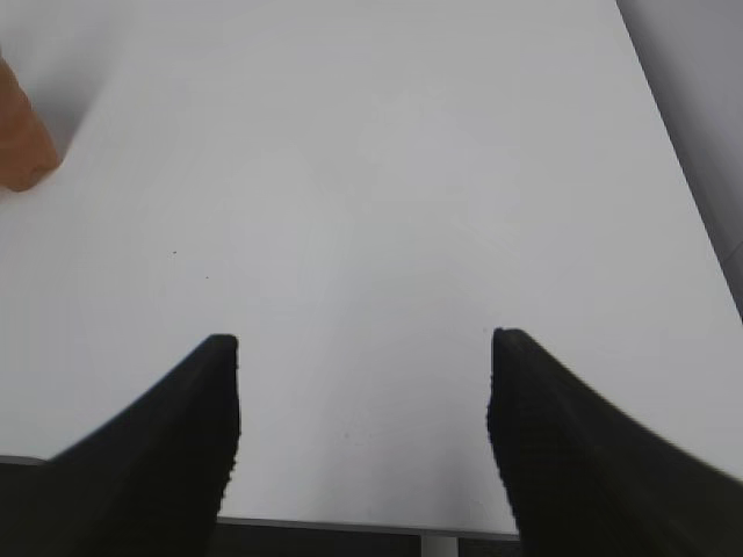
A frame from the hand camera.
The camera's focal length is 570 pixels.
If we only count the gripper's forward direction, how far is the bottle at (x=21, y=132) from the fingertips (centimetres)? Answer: 30.0 centimetres
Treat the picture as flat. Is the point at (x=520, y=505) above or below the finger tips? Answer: Below
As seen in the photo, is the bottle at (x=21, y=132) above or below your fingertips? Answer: Above
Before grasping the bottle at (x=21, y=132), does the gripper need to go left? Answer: Yes
